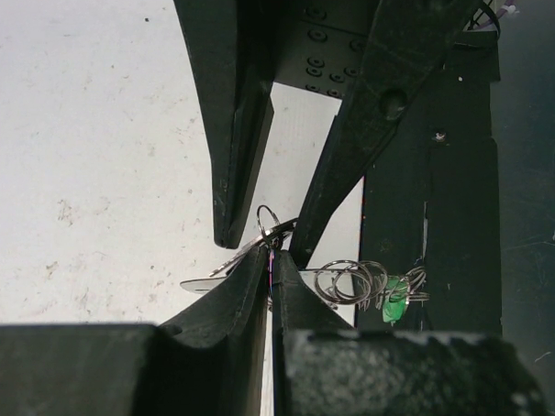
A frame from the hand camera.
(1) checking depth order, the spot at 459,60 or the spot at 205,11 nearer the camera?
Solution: The spot at 205,11
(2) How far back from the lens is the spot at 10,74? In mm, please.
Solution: 561 mm
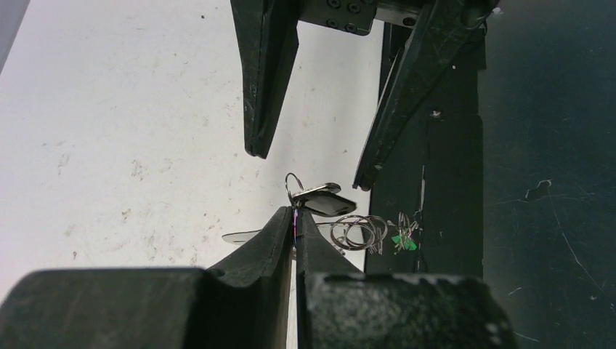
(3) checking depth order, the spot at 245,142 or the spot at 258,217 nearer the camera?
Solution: The spot at 245,142
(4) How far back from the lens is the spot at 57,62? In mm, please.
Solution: 568 mm
